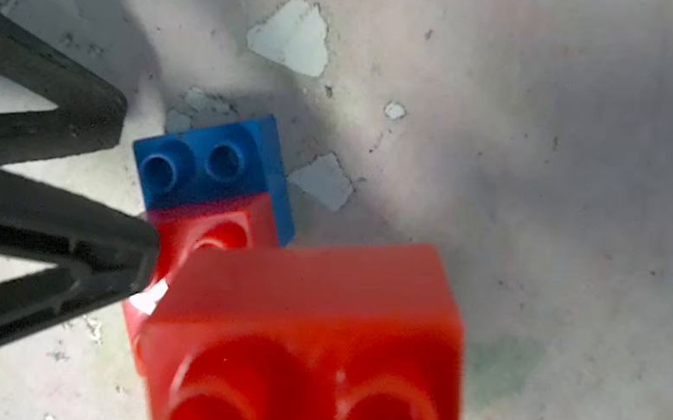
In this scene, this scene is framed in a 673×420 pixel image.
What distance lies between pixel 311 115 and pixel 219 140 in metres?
0.03

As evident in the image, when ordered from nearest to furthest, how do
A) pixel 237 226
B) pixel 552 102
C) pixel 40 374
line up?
pixel 237 226, pixel 552 102, pixel 40 374

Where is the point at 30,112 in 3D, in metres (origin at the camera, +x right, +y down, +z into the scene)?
(-0.073, -0.022, 0.132)

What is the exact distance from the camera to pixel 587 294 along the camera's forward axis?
15.2 centimetres

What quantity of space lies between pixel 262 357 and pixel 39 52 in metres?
0.09

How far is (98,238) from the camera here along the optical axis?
0.10 m

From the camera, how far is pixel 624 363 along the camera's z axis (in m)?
0.15

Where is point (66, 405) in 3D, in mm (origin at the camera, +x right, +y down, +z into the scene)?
(-82, 55, 175)

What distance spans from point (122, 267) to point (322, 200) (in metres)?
0.06

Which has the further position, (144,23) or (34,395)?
(34,395)

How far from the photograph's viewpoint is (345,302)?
0.07m

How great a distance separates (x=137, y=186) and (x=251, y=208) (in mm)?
51

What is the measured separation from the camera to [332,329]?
0.06m

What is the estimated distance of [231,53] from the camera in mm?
148

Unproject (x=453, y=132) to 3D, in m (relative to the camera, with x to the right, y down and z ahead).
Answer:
(0.029, -0.019, 0.147)

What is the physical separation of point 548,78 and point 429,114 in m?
0.03

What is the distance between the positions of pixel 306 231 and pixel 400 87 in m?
0.04

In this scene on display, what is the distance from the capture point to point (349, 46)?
0.14 meters

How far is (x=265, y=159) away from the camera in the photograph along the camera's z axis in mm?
136

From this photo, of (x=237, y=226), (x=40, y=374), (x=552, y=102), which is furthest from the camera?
(x=40, y=374)

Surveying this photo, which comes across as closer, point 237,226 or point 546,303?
point 237,226

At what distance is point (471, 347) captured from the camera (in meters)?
0.16
